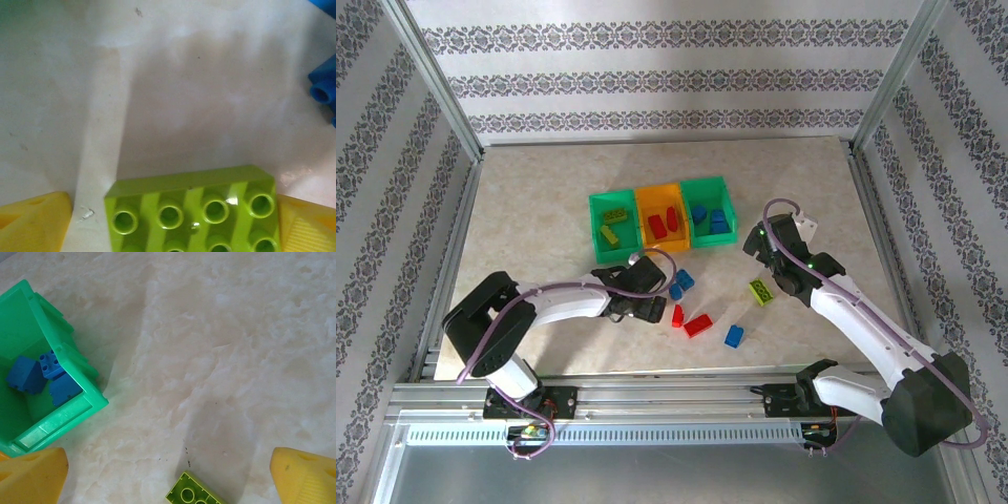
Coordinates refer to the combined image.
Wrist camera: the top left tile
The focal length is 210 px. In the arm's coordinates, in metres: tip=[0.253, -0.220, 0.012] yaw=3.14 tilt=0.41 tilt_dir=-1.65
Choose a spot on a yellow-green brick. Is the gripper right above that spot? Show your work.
Yellow-green brick: at (191, 207)
Where the gripper would land: (166, 203)
Offset right in the image ≈ 0.008 m
Offset up in the image ≈ 0.007 m
Image right, in the arm's axes = (cos(yaw), sin(yaw)) = (cos(3.14), sin(3.14)) = (-1.000, 0.002)
Image up, in the arm's axes = (-sin(yaw), cos(yaw)) = (-0.002, -1.000)
Move = offset right × image right + offset up × image up = 0.008 × (-1.000, 0.002) + 0.007 × (-0.002, -1.000) = (-0.008, -0.007) m
Target = tip + move = (0.253, -0.220) + (-0.008, -0.007) = (0.245, -0.227) m
Distance to move = √((-0.008)² + (-0.007)²) = 0.011 m
Lined up (within 0.02 m)? 0.011 < 0.02, so yes
